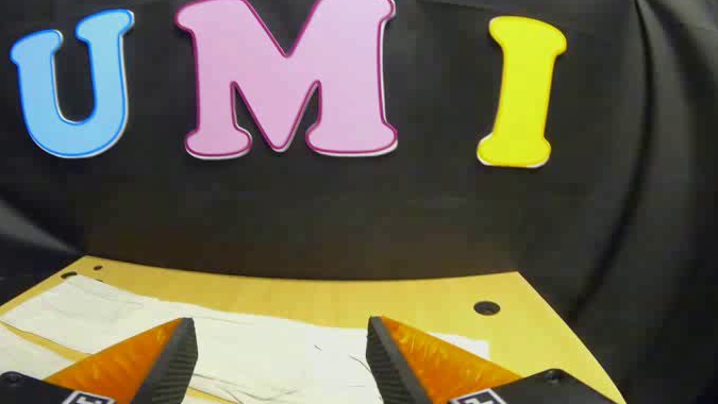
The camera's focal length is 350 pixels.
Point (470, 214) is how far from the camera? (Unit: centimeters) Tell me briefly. It's about 56.2 centimetres away.
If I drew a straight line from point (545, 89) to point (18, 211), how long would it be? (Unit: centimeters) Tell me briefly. Roughly 102.3 centimetres in a straight line.
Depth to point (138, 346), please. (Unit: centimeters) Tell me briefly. Around 9.9 centimetres.
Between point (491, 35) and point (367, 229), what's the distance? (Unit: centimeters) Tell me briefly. It's about 39.1 centimetres.
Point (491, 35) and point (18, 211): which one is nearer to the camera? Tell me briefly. Point (491, 35) is closest.
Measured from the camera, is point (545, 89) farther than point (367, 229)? no
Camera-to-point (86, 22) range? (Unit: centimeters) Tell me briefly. Roughly 33.9 centimetres.
